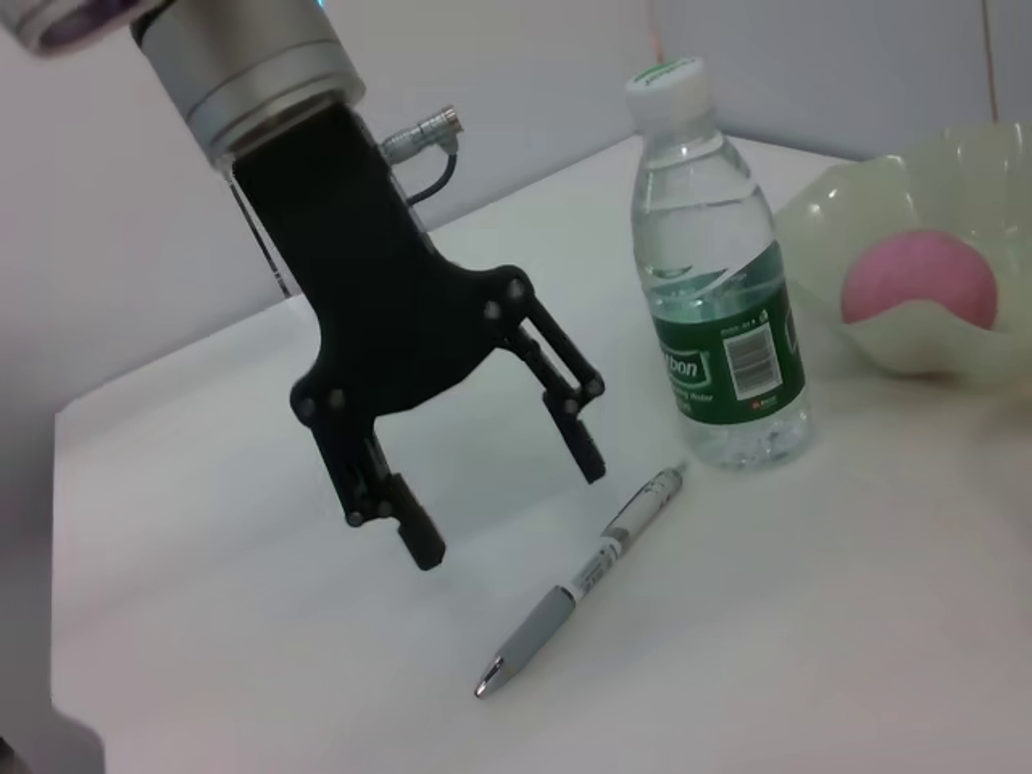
**Splitting the image with a vertical line between the upright bottle seen at [719, 307] and the peach, is the peach in the left or right part?**
right

**In standard pixel coordinates, does the peach have a smaller x-coordinate than the upright bottle seen at [719, 307]?**
no

**If an object sitting exactly at the photo's centre swapped places with the fruit plate seen at [979, 358], which way would the fruit plate seen at [979, 358] move, left or right?**
left

